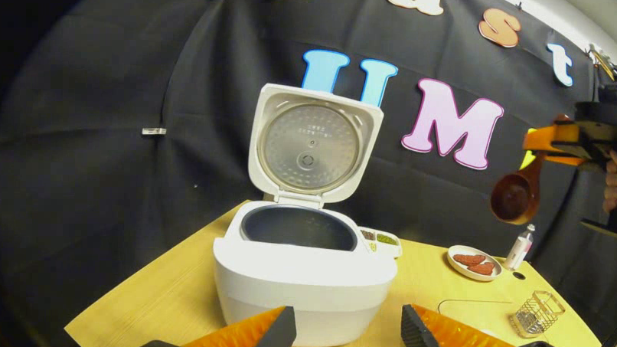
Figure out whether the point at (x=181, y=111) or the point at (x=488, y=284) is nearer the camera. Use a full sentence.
Out of the point at (x=488, y=284) and the point at (x=181, y=111), closest to the camera is the point at (x=488, y=284).
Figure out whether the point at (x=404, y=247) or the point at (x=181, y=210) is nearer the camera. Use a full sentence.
Out of the point at (x=181, y=210) and the point at (x=404, y=247), closest to the camera is the point at (x=404, y=247).
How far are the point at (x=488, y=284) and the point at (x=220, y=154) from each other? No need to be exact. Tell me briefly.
Straight-line distance, the point at (x=488, y=284) to the point at (x=220, y=154): 101cm.
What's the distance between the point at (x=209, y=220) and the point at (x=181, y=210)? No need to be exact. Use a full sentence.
The 3D distance between the point at (x=209, y=220) and the point at (x=181, y=210) comes to 13cm.
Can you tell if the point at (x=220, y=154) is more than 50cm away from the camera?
Yes
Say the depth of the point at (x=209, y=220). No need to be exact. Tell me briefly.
The point at (x=209, y=220) appears at a camera distance of 91cm.
